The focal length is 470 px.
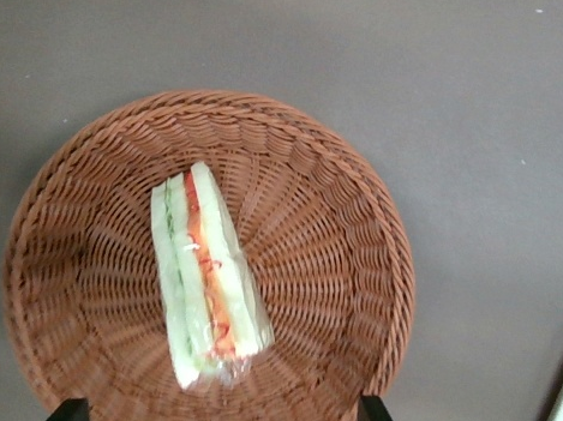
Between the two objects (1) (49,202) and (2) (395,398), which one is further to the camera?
(2) (395,398)

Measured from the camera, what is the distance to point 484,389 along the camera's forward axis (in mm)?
405

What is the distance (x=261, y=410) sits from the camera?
0.380 meters

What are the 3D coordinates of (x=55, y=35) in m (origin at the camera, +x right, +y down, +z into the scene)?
(-0.171, -0.133, 0.358)

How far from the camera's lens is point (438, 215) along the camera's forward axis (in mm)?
386

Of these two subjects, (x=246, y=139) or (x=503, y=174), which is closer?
(x=246, y=139)

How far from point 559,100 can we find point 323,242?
0.228 meters

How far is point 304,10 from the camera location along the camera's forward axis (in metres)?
0.363

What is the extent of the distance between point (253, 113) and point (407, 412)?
0.952 feet

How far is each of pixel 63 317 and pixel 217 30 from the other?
0.251 metres

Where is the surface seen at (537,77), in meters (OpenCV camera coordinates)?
(0.208, -0.108, 0.376)

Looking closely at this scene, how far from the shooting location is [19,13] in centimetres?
35.5

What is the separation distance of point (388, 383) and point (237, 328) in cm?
14.0

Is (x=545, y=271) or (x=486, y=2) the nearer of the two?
(x=486, y=2)

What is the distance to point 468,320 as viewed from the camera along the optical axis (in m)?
0.397

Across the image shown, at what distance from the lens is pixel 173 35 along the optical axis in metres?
0.361

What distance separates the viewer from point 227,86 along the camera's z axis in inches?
14.43
